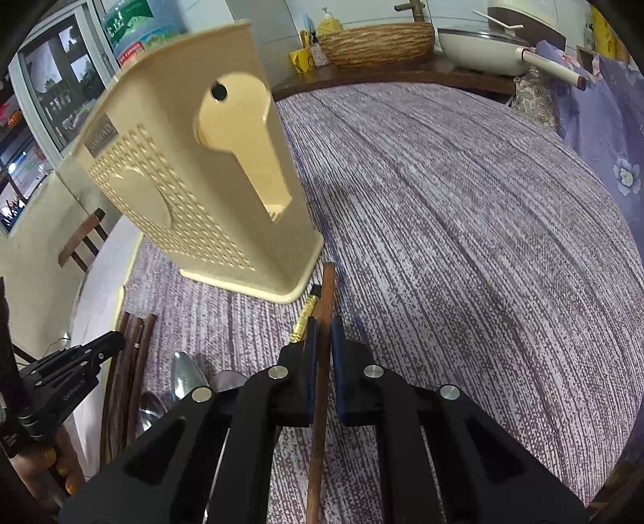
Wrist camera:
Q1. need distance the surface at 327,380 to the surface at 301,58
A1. about 107.2 cm

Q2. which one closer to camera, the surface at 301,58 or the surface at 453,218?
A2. the surface at 453,218

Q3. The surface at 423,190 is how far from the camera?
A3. about 19.1 cm

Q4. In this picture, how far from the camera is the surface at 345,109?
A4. about 35.2 cm

